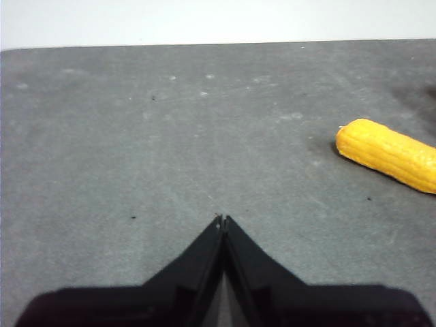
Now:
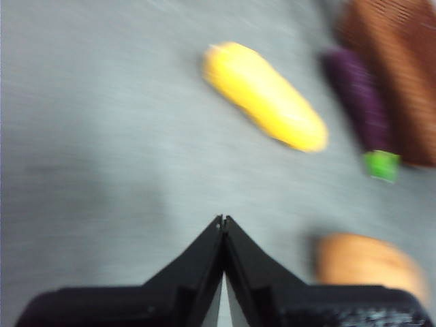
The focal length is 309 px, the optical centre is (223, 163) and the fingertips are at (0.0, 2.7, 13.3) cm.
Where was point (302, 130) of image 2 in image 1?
out of view
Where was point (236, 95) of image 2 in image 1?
[369, 159]
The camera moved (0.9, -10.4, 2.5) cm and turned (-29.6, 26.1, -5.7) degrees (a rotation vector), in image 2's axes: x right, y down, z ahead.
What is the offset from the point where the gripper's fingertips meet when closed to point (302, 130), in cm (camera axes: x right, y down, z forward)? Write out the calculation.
Same point in image 1: out of view, so can't triangulate
Estimated depth ≈ 29.3 cm
Right of the camera = (x - centre x) × depth / focal length = (302 - 223) × 29.3 / 309 = 7.5 cm
Down from the camera = (y - centre y) × depth / focal length = (130 - 163) × 29.3 / 309 = -3.1 cm
From the fingertips = (right, down, depth) - fingertips = (7.5, -3.1, 29.3) - (0.0, 2.7, 13.3) = (7.5, -5.8, 16.0) cm
Is that point where the fingertips would close? no
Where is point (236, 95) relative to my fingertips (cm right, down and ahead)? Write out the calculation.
Same point in image 1: (369, 159)
Lens distortion: small
With the camera's turn undone = (369, 159) rotated by (29.6, -26.1, 5.7) degrees = (233, -1)
Parallax in y = -1 - 95 = -96 px
Pixels from centre = -1 - 163 = -164 px
Depth = (focal length × move down - pixels from centre × move ahead) / parallax = (309 × (-10.4) - (-164) × 2.5) / (-96) = (-3213.6 - (-410)) / (-96) = -2803.6 / (-96) = 29.2 cm
Right of the camera = (x - centre x) × depth / focal length = (236 - 223) × 29.2 / 309 = 1.2 cm
Down from the camera = (y - centre y) × depth / focal length = (95 - 163) × 29.2 / 309 = -6.4 cm
From the fingertips = (right, down, depth) - fingertips = (1.2, -6.4, 29.2) - (0.0, 2.7, 13.3) = (1.2, -9.1, 15.9) cm
Is that point where the fingertips would close? no
